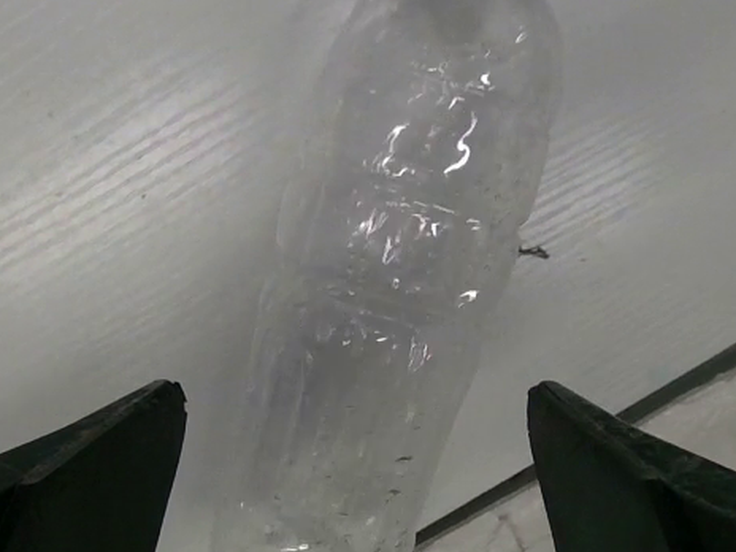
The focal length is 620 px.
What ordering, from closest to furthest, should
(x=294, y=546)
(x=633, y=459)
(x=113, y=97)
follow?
(x=633, y=459) < (x=113, y=97) < (x=294, y=546)

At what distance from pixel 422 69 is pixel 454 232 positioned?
0.052 m

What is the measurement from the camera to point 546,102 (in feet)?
0.674

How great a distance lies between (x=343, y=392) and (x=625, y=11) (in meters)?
0.154

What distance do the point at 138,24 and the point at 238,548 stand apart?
0.175m

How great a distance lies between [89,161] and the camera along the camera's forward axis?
19.4cm

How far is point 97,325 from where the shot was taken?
7.98 inches

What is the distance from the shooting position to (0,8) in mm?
185

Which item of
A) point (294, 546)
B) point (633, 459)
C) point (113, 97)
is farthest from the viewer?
point (294, 546)

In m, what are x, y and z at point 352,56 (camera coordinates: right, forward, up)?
(-0.005, 0.197, 0.067)

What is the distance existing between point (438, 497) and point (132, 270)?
135 mm

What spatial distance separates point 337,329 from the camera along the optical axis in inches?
7.94

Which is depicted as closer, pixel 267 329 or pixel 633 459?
pixel 633 459

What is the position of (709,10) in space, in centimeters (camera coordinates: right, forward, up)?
(11.2, 20.6, 8.7)

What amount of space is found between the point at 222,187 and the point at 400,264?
2.41 inches

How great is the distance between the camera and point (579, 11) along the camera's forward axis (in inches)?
7.95

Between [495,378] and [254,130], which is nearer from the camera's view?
[254,130]

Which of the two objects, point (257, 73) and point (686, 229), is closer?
point (257, 73)

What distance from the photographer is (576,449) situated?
11.2 centimetres

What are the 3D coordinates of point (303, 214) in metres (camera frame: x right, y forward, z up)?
(-0.020, 0.201, 0.019)

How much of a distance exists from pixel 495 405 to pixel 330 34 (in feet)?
0.448

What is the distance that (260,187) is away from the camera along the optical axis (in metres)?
0.201

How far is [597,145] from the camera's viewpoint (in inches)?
8.26
